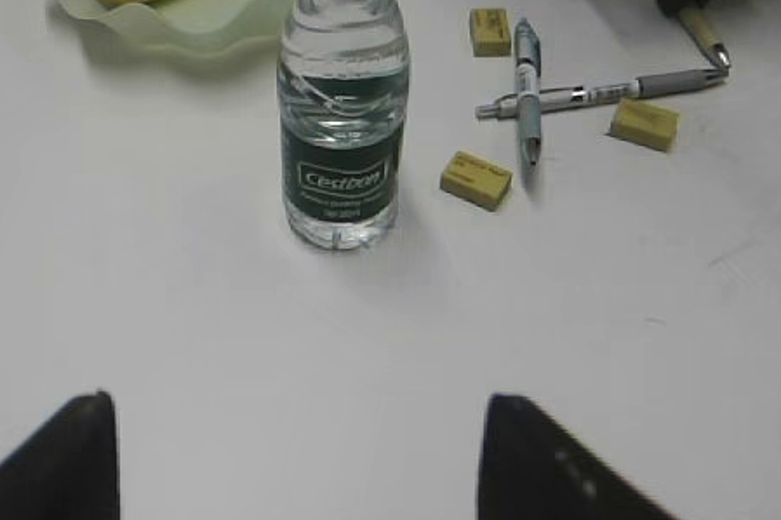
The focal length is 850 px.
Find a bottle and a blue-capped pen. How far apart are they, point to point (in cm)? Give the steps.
Bottle: at (343, 44), depth ≈ 34.2 cm
Blue-capped pen: at (526, 44), depth ≈ 50.6 cm
Offset across the image ≈ 12.5 cm
Depth offset = 50.6 − 34.2 = 16.4 cm
Distance = √(offset across the image² + depth offset²) = √(12.5² + 16.4²) = 20.6 cm
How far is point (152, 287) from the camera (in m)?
0.426
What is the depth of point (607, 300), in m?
0.410
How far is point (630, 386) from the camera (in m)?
0.381
